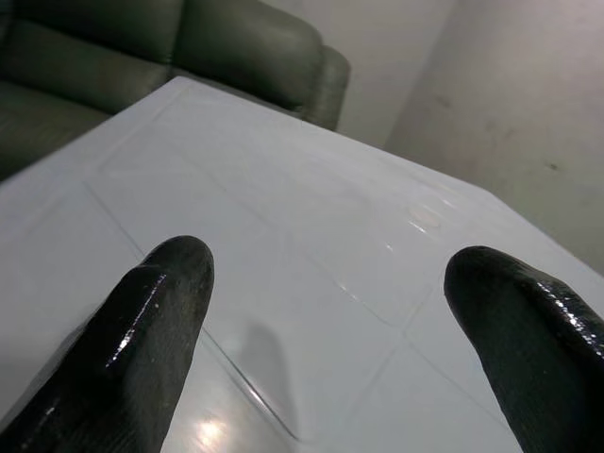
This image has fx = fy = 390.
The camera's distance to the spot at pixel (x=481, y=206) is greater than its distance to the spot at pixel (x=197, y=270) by 64.8 cm.
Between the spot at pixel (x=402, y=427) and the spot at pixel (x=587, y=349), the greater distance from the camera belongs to the spot at pixel (x=402, y=427).
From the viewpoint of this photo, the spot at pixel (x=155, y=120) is 43.9 cm away.
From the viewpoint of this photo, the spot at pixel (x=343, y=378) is 19.1 cm away.
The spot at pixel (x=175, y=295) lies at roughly 7.5 cm from the camera.
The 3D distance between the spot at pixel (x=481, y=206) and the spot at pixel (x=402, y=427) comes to 64.6 cm.
